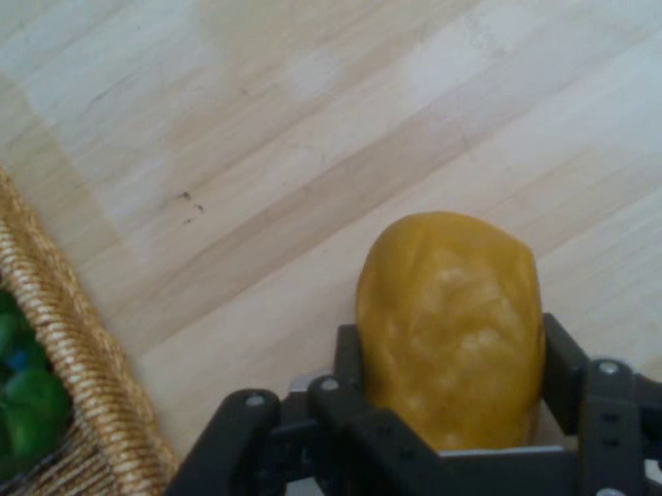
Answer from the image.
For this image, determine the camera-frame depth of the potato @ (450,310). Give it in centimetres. 16.0 centimetres.
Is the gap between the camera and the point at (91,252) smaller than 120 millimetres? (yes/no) No.
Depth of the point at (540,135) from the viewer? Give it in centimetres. 23.2 centimetres.
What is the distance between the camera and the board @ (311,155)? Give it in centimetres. 24.9 centimetres.
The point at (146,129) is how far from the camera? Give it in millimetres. 267 millimetres.
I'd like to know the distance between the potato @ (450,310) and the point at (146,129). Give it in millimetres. 166 millimetres.
